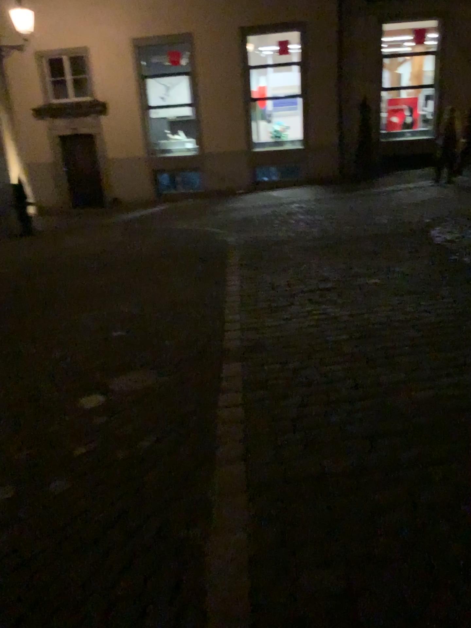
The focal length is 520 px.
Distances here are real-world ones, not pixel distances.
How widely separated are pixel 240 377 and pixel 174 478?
104 centimetres

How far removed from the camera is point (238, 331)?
13.5ft

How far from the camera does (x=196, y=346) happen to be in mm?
3912

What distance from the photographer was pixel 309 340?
12.2ft

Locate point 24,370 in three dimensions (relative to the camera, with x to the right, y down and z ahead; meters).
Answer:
(-1.47, 0.44, 3.68)

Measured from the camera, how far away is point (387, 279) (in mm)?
4887

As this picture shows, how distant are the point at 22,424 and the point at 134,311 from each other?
6.77ft

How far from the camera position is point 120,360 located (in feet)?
12.3

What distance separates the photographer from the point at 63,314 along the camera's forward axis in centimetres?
493

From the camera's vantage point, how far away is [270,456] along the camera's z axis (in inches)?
95.6

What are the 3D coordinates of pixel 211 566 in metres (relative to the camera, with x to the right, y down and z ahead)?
(-0.08, 0.91, 1.84)

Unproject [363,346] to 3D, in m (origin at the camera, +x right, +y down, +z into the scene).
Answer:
(0.87, 0.26, 3.53)

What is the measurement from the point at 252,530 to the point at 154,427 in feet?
3.22

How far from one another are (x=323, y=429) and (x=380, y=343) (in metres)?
1.13

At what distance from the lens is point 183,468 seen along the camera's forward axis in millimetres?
2420

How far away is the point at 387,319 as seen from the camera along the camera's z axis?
155 inches
